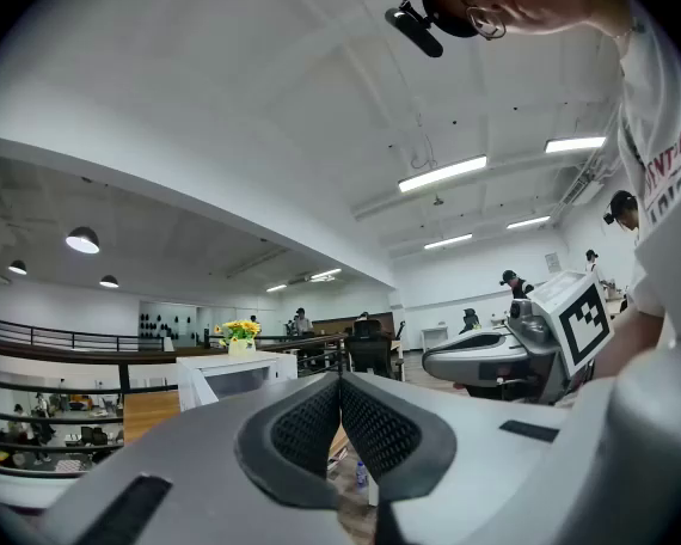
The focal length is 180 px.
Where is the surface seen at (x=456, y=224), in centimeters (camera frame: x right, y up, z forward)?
(293.4, 126.3, 404.8)

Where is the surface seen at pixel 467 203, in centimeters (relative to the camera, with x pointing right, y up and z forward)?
(288.8, 161.4, 351.0)

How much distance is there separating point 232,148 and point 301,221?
4.044 ft

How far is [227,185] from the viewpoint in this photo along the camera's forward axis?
1562mm

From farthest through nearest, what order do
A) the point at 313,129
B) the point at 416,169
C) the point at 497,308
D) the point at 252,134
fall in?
the point at 497,308
the point at 416,169
the point at 313,129
the point at 252,134

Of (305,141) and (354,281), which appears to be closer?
(305,141)

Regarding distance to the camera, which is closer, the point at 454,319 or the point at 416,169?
the point at 416,169

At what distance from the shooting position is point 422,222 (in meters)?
4.220

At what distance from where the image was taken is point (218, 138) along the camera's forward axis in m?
1.489

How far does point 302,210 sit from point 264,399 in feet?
8.628

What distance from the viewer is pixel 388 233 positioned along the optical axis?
4643 mm

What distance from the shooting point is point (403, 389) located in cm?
7.6

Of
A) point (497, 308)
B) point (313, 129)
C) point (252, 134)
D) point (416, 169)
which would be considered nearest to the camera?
point (252, 134)

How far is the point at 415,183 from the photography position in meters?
2.164

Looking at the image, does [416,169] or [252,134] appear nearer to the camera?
[252,134]

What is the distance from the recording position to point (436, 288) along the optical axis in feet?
15.204

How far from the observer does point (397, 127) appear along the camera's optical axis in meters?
2.165

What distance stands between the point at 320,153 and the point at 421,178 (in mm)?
1585

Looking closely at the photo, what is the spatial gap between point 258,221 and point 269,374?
5.290 feet

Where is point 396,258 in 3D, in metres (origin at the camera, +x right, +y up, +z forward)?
(1.693, 0.431, 5.366)

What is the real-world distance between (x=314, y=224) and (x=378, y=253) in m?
2.337

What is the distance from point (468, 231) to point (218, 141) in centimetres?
519.6

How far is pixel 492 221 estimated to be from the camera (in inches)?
139.33
